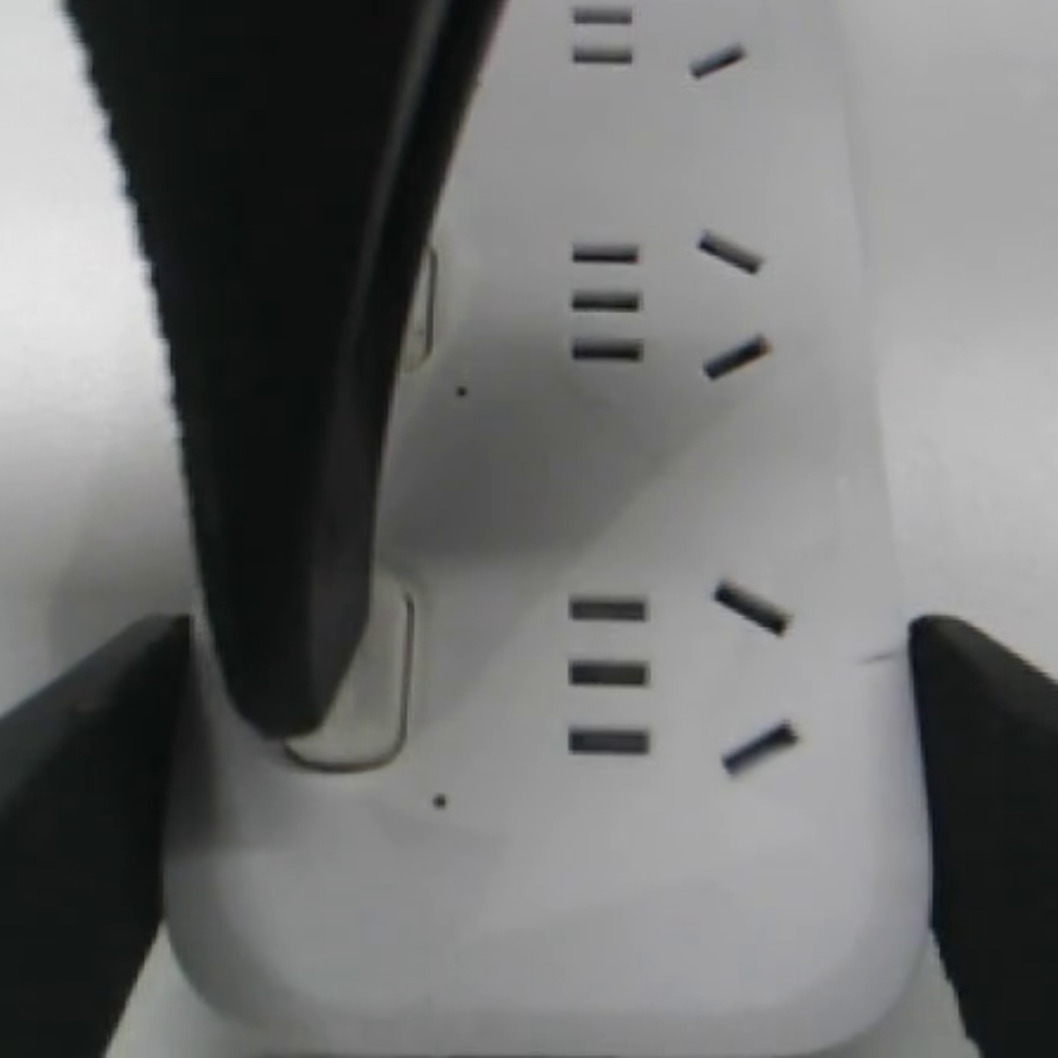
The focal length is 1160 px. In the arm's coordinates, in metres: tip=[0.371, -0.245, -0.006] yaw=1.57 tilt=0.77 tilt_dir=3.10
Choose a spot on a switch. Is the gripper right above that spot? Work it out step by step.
Switch: pixel (384, 682)
Spot straight below the gripper: (561, 747)
Error right in the picture ≈ -0.017 m
Error up in the picture ≈ 0.004 m
Picture right, in the arm's axes = (cos(yaw), sin(yaw)) = (cos(1.57), sin(1.57)) = (0.001, 1.000)
Picture up, in the arm's axes = (-sin(yaw), cos(yaw)) = (-1.000, 0.001)
Move = error right * picture right + error up * picture up = -0.017 * (0.001, 1.000) + 0.004 * (-1.000, 0.001) = (-0.004, -0.017) m
Goal = tip + move = (0.371, -0.245) + (-0.004, -0.017) = (0.367, -0.262) m
Distance to move = sqrt((-0.004)^2 + (-0.017)^2) = 0.017 m
Lined up (within 0.02 m)? 0.017 < 0.02, so yes
